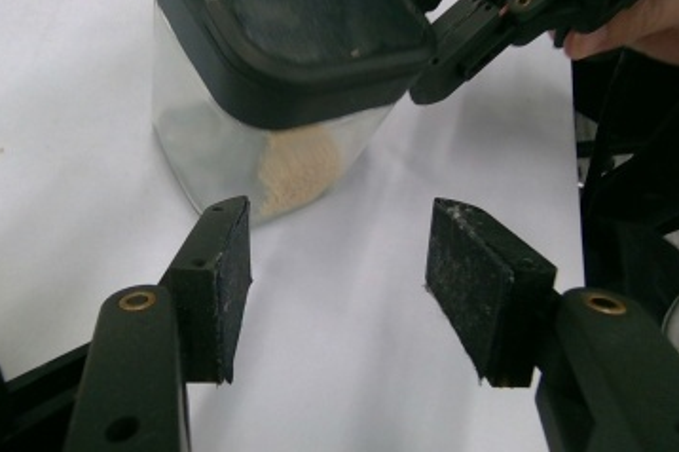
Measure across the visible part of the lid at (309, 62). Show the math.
Real size ≈ 7.0 cm
Edges: (192, 62), (425, 62)
Apparent size = 425 - 192 = 233 px
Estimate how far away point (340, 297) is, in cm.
17.7
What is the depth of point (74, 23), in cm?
19.9
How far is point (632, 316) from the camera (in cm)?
6.4
